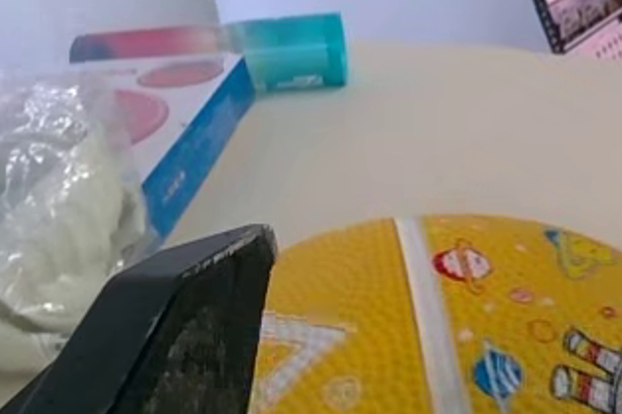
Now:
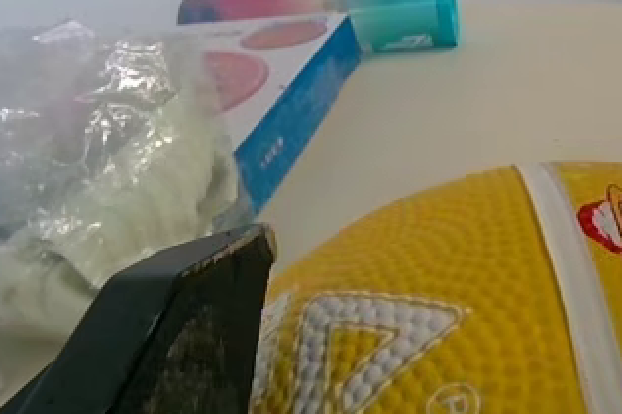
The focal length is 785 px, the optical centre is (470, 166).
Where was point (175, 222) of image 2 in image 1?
[90, 253]
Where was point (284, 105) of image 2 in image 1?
[185, 142]
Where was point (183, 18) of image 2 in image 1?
[75, 56]
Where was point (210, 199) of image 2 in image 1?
[122, 230]
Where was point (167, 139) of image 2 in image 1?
[83, 175]
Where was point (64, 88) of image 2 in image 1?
out of view
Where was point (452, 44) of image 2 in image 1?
[342, 84]
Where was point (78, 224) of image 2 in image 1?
out of view
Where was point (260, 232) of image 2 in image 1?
on the gripper
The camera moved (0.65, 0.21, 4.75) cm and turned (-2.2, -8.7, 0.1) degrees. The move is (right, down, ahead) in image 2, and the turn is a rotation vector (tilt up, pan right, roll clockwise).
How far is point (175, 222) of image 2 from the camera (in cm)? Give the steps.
Match in image 1: (90, 253)
Lens distortion: small
Corrected for the turn = (90, 253) rotated by (2.2, 8.7, -0.1) degrees = (229, 219)
Shift in x = 229 - 175 = 54 px
Pixels from centre = 229 - 470 = -241 px
Depth = (focal length * move right - pixels from centre * move ahead) / shift = (785 * 0.65 - (-241) * 4.75) / 54 = (510.25 - (-1144.75)) / 54 = 1655 / 54 = 30.6 cm
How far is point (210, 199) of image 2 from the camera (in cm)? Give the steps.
Match in image 1: (122, 230)
Lens distortion: small
Corrected for the turn = (122, 230) rotated by (2.2, 8.7, -0.1) degrees = (257, 198)
Shift in x = 257 - 210 = 47 px
Pixels from centre = 257 - 470 = -213 px
Depth = (focal length * move right - pixels from centre * move ahead) / shift = (785 * 0.65 - (-213) * 4.75) / 47 = (510.25 - (-1011.75)) / 47 = 1522 / 47 = 32.4 cm
